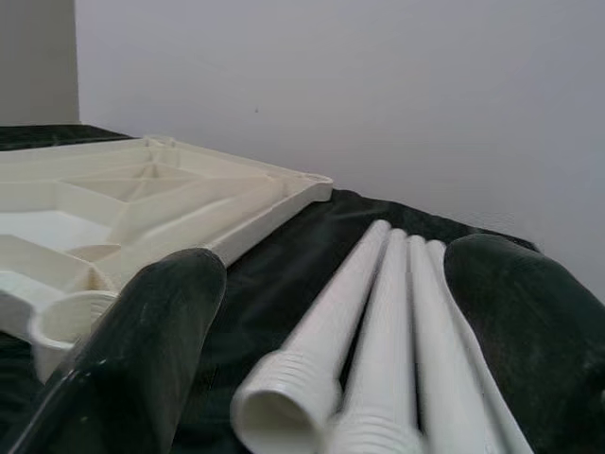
Is pixel (478, 246) nearer to the camera than pixel (132, 241), or the other way round? -> Pixel (478, 246).
When you look at this picture and think about how far things are from the camera, which would you say is nearer, pixel (411, 273) or pixel (446, 253)? -> Pixel (446, 253).
Pixel (394, 314) or pixel (402, 440): which one is farther away from the camera? -> Pixel (394, 314).
Work out how far pixel (421, 433) is from the camera's viewpoint. Measure in cm. -> Approx. 16.8 centimeters.
